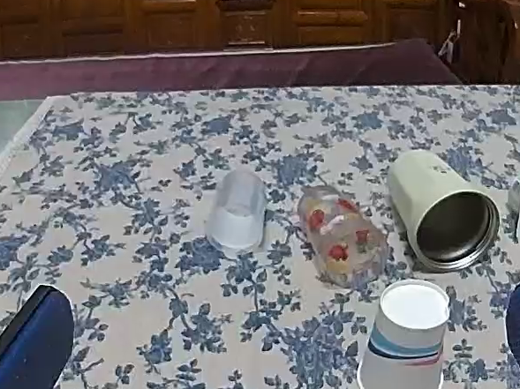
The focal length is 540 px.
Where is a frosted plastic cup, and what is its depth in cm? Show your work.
Position in the image: (240, 202)
Endpoints: (233, 254), (239, 169)
Apparent span = sqrt((239 - 233)^2 + (254 - 169)^2) = 85 px
Physical span ≈ 9.3 cm
Depth = focal length * physical span / apparent span = 540 * 9.3 / 85 = 59.1 cm
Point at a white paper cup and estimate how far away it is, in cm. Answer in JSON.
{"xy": [403, 353], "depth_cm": 35.1}
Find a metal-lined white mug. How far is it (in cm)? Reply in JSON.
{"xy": [451, 218], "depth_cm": 53.9}
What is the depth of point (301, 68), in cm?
138.2
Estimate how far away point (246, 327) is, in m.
0.456
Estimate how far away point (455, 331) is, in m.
0.445
